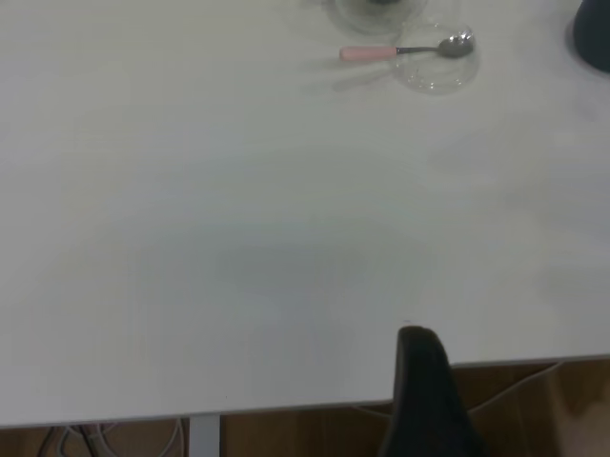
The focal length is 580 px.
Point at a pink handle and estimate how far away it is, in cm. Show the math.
Position in the image: (353, 52)
Endpoints: (339, 53), (396, 53)
Apparent size = 396 - 339 = 57 px
Real size: about 5.6 cm
Distance from the camera = focal length * real size / apparent size = 580 * 5.6 / 57 = 57.0 cm
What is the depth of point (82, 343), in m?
0.461
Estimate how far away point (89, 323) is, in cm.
46.8
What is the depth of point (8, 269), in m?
0.487
